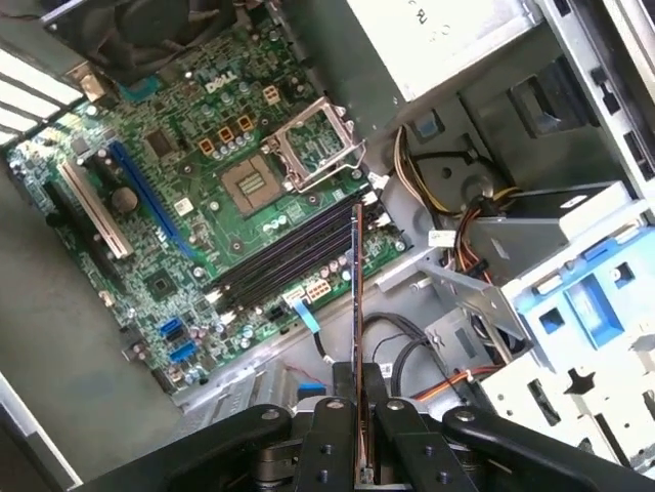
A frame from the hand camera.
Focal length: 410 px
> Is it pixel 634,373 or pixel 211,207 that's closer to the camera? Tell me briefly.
Looks like pixel 634,373.
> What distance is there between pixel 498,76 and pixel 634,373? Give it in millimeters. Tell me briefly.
Close to 209 millimeters.
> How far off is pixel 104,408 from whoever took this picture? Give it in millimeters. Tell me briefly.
About 274 millimeters from the camera.
